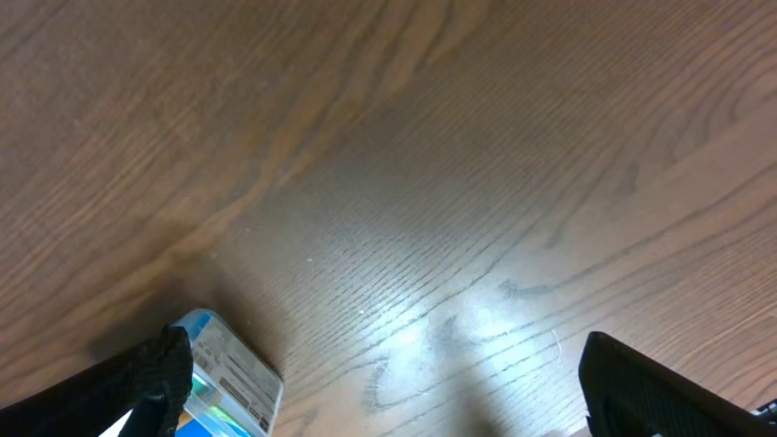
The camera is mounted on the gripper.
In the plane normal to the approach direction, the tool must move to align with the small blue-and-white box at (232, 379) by 122 millimeters to the left and 175 millimeters down.
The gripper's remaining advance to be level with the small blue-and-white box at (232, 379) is 157 millimeters.
